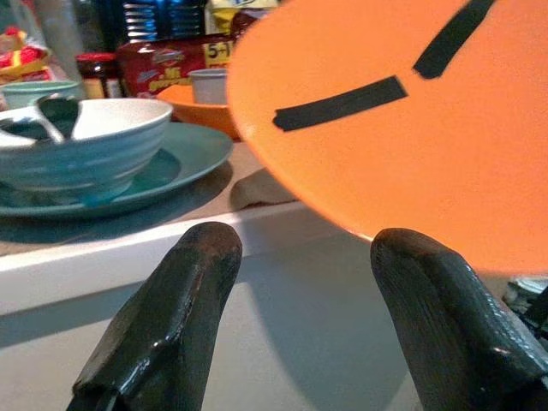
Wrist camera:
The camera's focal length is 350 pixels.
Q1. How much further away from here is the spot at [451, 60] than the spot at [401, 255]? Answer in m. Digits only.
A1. 0.13

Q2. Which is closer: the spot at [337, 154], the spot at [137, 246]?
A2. spot at [337, 154]

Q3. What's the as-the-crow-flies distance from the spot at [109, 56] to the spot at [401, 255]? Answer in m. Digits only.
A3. 0.63

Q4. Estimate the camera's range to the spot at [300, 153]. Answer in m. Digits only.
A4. 0.19

